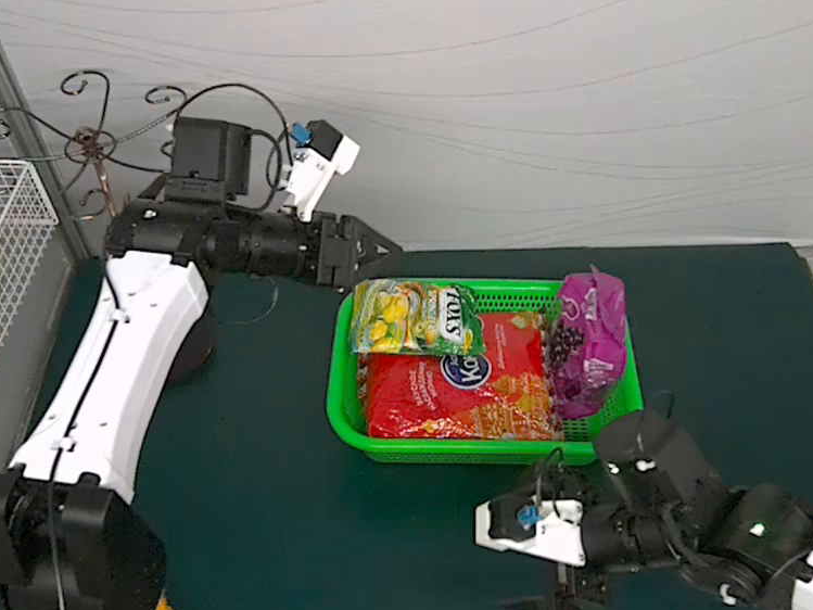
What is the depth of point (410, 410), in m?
0.947
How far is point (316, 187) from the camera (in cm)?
71.6
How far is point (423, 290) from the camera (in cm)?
104.0
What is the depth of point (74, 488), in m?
0.473
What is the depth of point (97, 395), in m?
0.513
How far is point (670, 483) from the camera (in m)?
0.576
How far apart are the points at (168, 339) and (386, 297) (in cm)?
48.1
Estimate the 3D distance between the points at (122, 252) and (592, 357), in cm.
57.3
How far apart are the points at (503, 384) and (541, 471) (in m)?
0.274
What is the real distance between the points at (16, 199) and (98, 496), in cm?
40.4
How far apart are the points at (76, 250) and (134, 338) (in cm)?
78.7
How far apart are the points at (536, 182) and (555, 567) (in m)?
0.689
